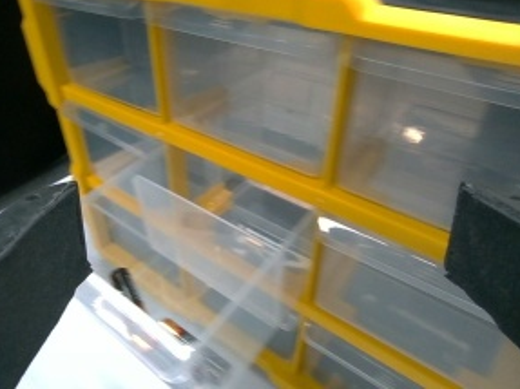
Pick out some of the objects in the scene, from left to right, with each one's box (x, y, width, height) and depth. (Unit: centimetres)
1. clear plastic drawer: [62, 101, 105, 82]; 34.0 cm
2. clear plastic drawer: [85, 150, 228, 237]; 27.5 cm
3. clear plastic drawer: [158, 5, 181, 171]; 20.7 cm
4. clear plastic drawer: [304, 324, 118, 65]; 28.2 cm

